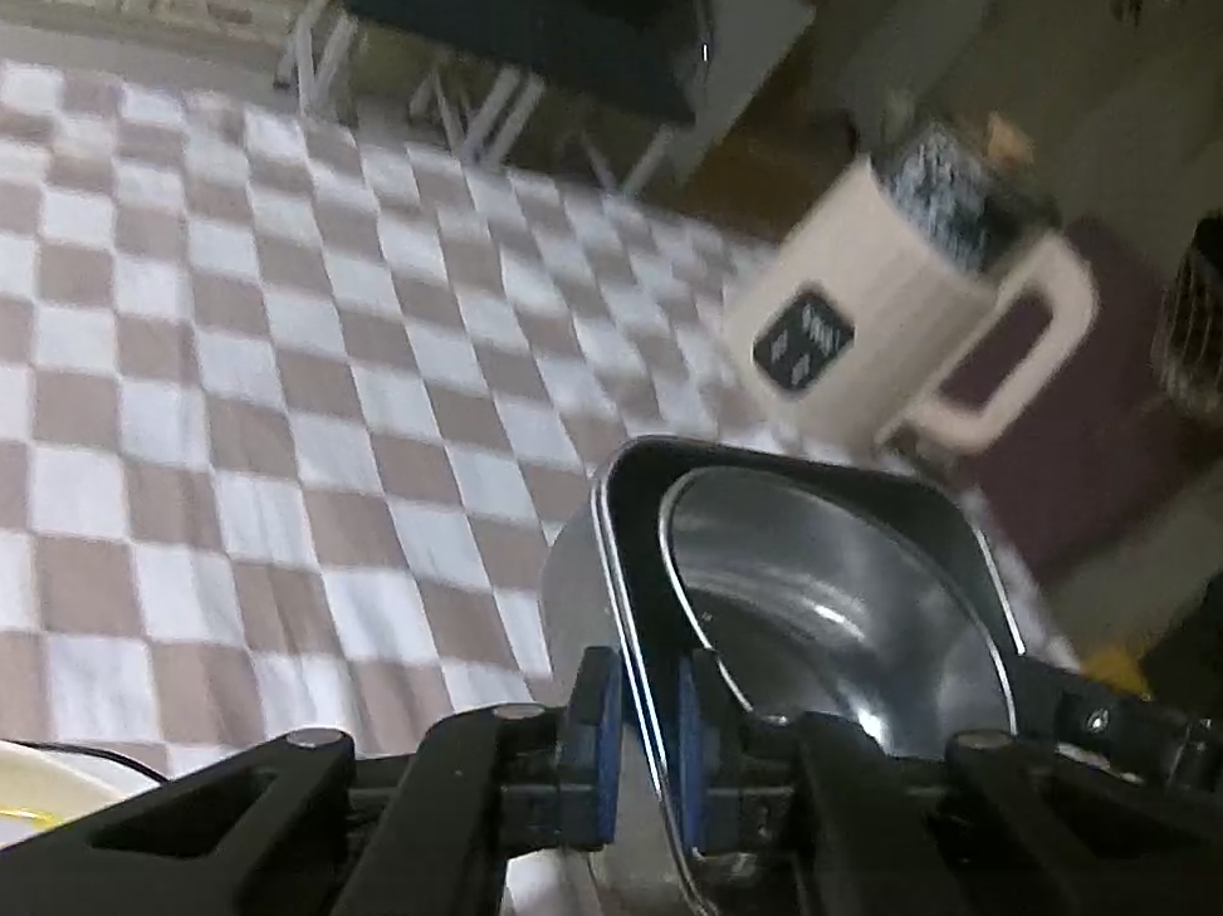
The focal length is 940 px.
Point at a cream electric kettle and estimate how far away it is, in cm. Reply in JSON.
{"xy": [919, 246], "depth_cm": 53.5}
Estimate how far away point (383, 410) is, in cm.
42.0
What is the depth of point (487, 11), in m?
1.69
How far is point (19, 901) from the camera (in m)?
0.06
